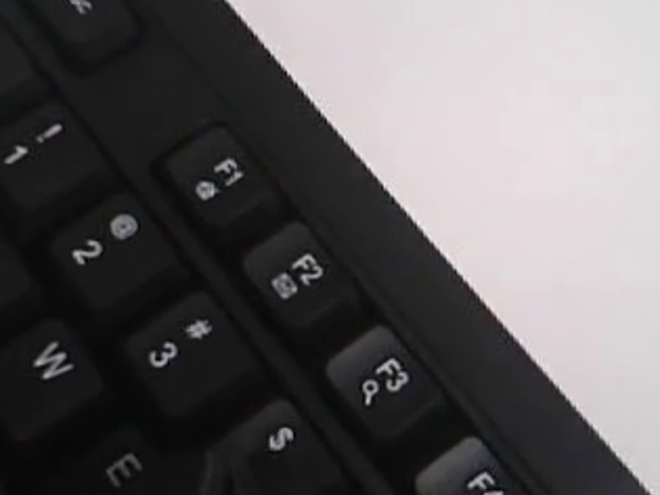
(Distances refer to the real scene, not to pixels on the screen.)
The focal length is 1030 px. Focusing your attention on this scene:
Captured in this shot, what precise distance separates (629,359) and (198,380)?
70mm

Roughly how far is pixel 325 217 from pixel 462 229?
3.0 cm

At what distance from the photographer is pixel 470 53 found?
0.184 m

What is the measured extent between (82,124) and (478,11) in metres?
0.075

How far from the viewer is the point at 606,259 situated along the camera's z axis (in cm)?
17.3

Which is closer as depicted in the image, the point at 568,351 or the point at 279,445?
the point at 279,445

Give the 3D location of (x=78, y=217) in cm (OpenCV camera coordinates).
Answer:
(-3.6, -0.4, 14.7)

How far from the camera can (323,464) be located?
5.38 inches

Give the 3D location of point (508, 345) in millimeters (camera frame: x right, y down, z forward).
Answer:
(24, 14, 147)

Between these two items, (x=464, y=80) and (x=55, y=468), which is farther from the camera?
(x=464, y=80)

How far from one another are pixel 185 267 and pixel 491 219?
0.179 feet

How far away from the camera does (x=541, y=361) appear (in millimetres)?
165

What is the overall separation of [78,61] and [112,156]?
0.054 ft

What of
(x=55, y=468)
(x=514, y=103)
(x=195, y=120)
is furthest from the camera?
(x=514, y=103)

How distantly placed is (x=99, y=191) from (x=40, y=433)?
36 millimetres

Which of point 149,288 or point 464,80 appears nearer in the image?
point 149,288

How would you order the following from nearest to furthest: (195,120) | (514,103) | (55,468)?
(55,468), (195,120), (514,103)

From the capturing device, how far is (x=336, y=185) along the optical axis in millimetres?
153

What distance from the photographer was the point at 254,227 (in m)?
0.148

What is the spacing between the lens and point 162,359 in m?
0.140

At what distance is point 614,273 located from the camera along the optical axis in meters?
0.172

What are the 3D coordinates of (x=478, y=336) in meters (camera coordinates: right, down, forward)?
(0.020, 0.012, 0.147)

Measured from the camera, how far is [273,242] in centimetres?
14.7
